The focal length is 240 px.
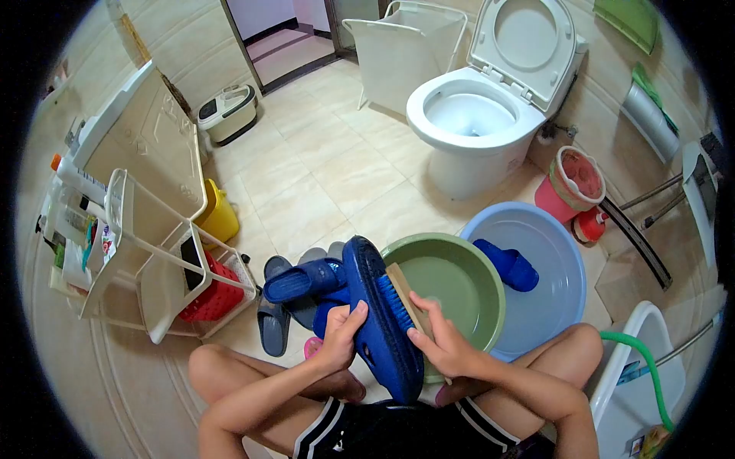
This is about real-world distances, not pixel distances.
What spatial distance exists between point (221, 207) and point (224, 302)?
1.100 ft

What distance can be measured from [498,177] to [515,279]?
50.8 centimetres

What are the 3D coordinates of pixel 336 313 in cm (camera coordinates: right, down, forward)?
(-5.2, 11.2, 30.5)

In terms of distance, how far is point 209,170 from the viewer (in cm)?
100.2

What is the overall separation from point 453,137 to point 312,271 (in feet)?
1.673

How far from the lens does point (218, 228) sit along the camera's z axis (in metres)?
0.747

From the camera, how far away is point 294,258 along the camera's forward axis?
810 millimetres

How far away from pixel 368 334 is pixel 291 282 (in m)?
0.394

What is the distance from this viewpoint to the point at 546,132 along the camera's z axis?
0.722m

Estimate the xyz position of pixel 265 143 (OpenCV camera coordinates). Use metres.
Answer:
(-0.570, -0.460, 1.082)

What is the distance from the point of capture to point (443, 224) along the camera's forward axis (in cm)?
86.2

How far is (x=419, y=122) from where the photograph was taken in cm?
55.7

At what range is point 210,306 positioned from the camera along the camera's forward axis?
0.582m

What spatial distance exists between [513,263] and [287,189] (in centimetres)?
91.9

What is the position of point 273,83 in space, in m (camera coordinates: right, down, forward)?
(-0.691, -1.016, 1.277)

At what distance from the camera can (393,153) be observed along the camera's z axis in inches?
39.15

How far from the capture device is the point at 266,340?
0.685 meters

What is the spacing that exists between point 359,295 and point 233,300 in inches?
25.18
